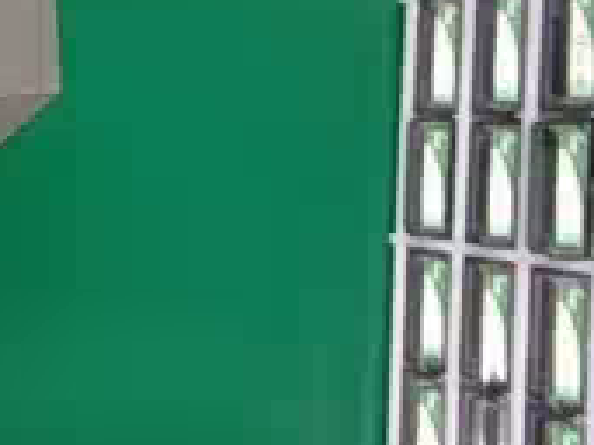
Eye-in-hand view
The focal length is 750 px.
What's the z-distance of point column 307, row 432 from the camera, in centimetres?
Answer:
48cm
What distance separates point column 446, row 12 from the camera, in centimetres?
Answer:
49cm
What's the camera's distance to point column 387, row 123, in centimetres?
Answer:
51cm
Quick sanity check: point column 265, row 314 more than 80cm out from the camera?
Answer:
no
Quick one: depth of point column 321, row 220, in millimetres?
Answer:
477mm
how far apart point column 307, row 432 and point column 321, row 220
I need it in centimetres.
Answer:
13cm
